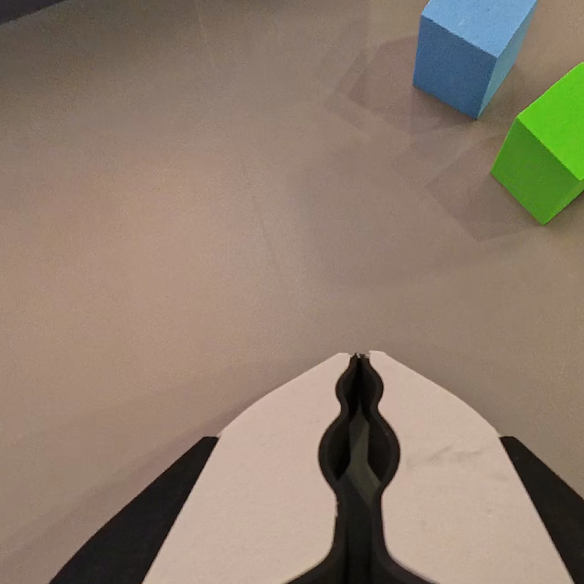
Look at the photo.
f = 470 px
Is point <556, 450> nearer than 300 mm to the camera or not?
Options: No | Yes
Yes

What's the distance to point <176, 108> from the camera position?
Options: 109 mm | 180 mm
180 mm

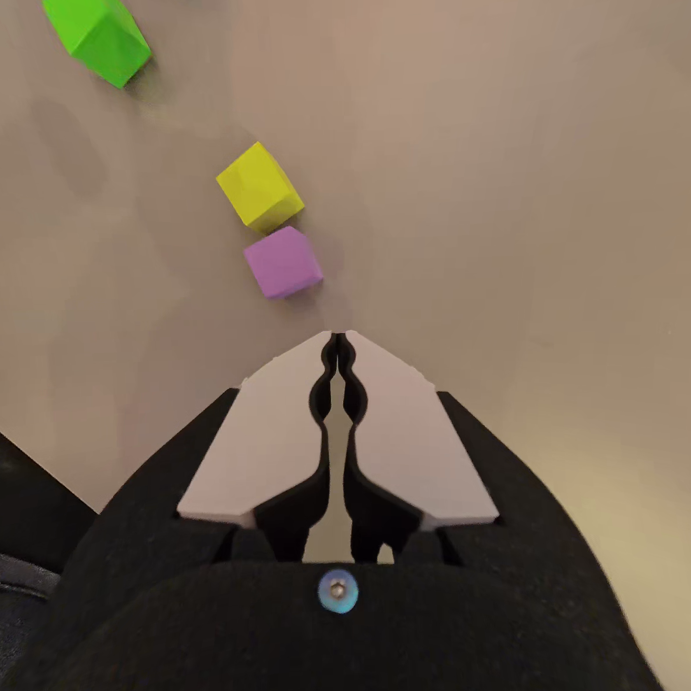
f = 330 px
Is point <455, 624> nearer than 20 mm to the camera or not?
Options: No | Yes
No

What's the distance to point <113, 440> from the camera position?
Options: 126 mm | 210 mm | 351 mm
210 mm

